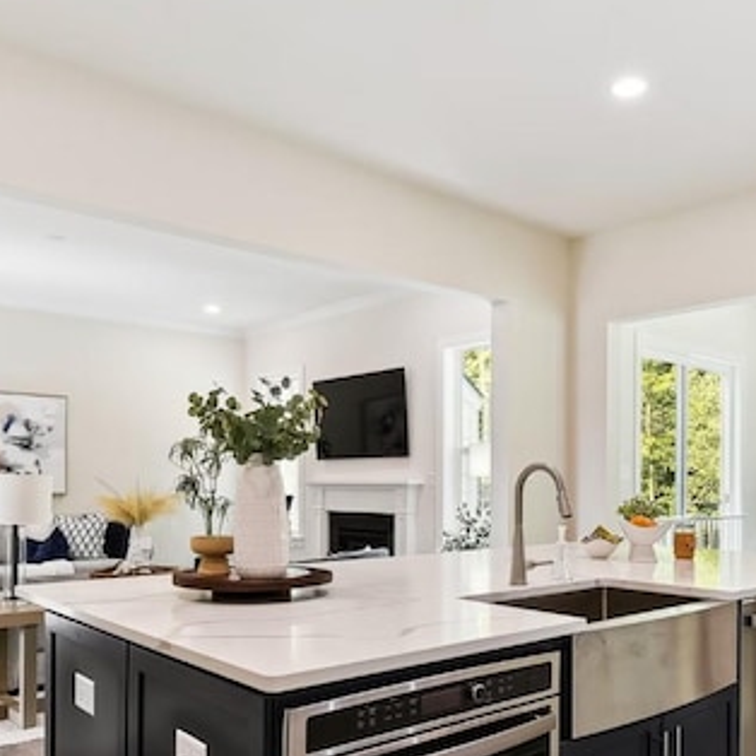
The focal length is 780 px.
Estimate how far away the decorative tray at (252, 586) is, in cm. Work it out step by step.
Edge pixels: (173, 585), (332, 580)
Physical size ≈ 39.8 cm
Apparent size = √((332 - 173)² + (585 - 580)²) = 159 px
Depth = focal length × physical size / apparent size = 780 × 39.8 / 159 = 195.2 cm
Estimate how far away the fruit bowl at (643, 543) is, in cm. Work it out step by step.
Edge pixels: (621, 526), (671, 526)
Physical size ≈ 19.2 cm
Apparent size = 671 - 621 = 50 px
Depth = focal length × physical size / apparent size = 780 × 19.2 / 50 = 299.5 cm
